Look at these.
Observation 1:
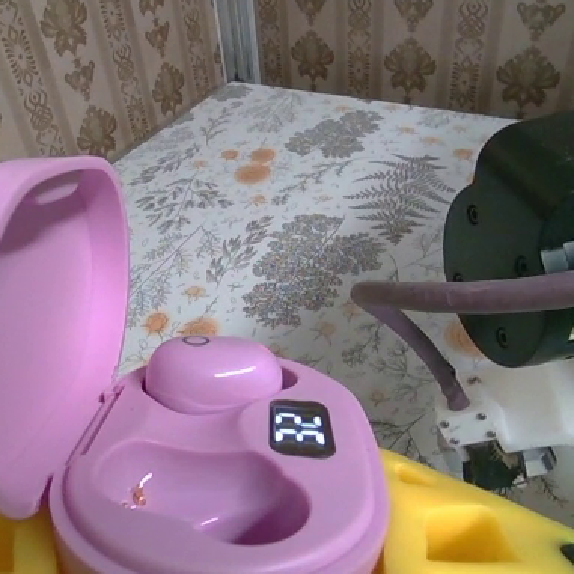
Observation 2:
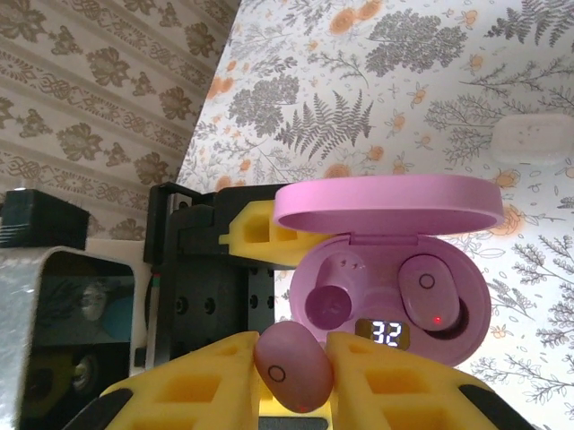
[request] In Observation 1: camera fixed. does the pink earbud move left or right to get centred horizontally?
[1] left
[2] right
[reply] [2] right
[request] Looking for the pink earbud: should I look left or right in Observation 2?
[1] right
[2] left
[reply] [1] right
